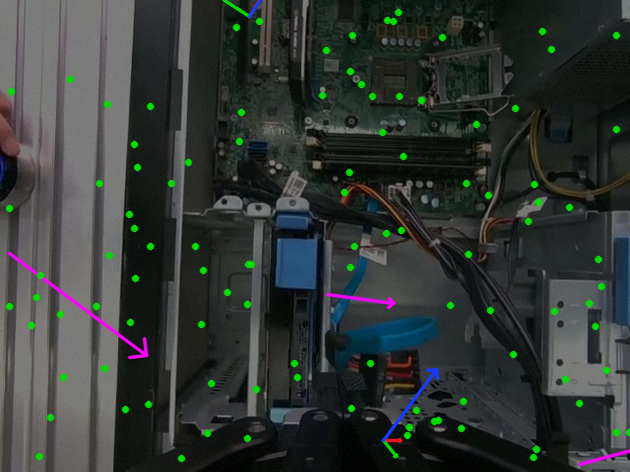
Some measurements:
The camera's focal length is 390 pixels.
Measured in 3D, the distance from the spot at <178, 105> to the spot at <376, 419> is 171 mm.
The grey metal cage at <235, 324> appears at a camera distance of 358 mm.
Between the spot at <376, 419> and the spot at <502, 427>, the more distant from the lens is the spot at <502, 427>.
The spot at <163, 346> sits 194 mm from the camera.
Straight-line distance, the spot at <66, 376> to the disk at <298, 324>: 281 mm.
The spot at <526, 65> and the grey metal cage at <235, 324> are 327 mm apart.
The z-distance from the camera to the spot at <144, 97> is 191 mm.
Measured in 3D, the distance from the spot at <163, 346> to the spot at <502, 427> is 212 mm.
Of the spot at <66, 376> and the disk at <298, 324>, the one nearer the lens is the disk at <298, 324>.
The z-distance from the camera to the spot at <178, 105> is 197 mm.
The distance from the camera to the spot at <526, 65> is 306 mm.
